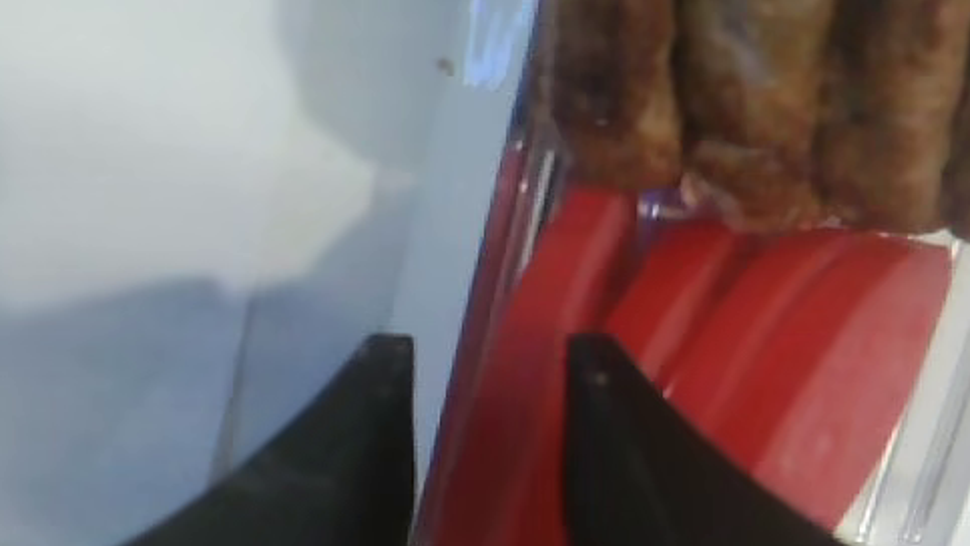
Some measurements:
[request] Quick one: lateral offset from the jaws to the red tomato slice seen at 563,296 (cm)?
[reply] 1 right
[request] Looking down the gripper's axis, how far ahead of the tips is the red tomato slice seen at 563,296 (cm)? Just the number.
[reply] 1
